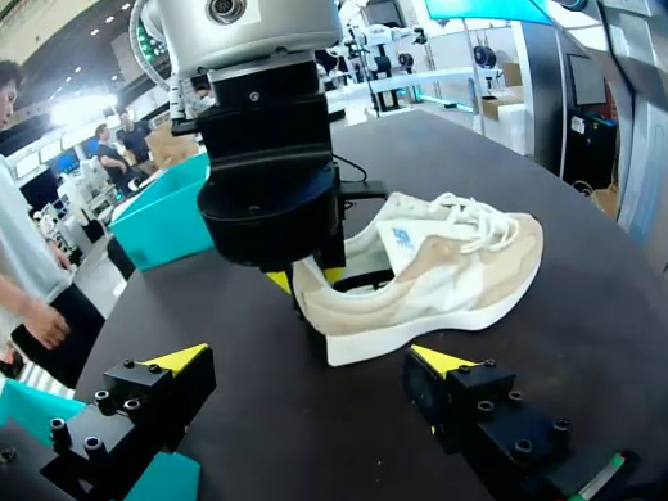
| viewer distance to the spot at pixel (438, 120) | 0.8 m |
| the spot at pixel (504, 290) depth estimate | 0.2 m |
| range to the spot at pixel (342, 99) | 2.1 m |
